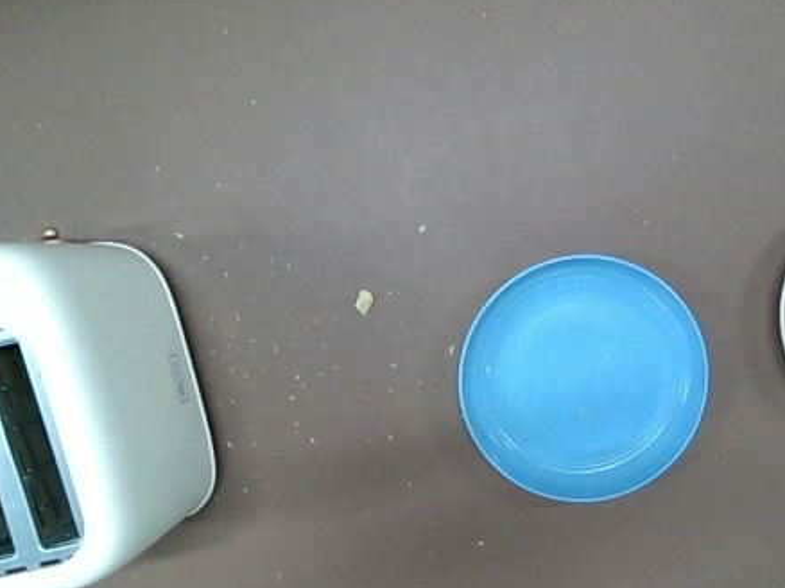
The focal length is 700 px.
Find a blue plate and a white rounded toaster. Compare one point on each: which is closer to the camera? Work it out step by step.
Blue plate: pixel (585, 377), depth ≈ 56.7 cm
White rounded toaster: pixel (54, 440), depth ≈ 41.1 cm
Depths: 41.1 < 56.7
Closer to the camera: white rounded toaster
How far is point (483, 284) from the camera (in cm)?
56.3
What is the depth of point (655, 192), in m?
0.555
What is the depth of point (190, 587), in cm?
59.5
